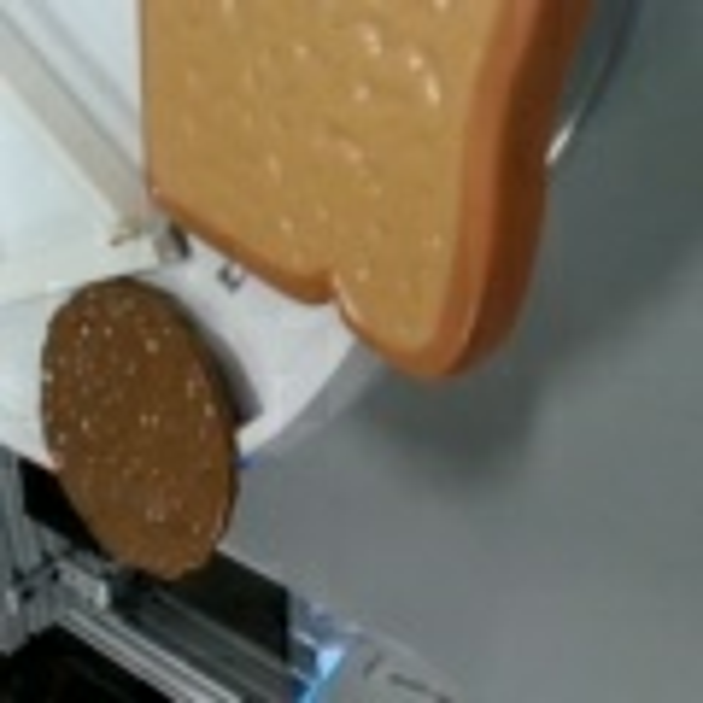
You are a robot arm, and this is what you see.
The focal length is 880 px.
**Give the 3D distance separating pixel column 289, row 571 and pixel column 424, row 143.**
about 265 millimeters

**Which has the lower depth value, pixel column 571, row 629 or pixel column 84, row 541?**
pixel column 571, row 629

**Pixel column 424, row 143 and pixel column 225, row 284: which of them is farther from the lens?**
pixel column 225, row 284

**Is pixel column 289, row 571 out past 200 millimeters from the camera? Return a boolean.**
true

